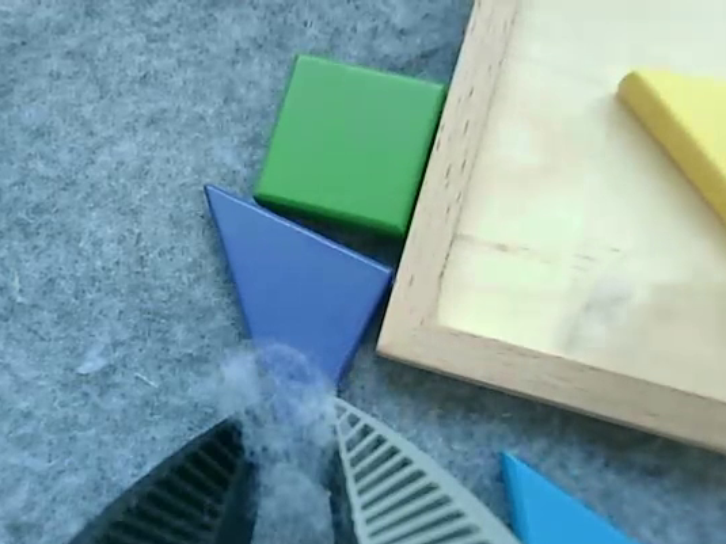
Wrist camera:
- true width of the green square: 3.4 centimetres
- distance camera to the dark blue triangle: 13.1 centimetres
- the green square depth value: 13.3 centimetres
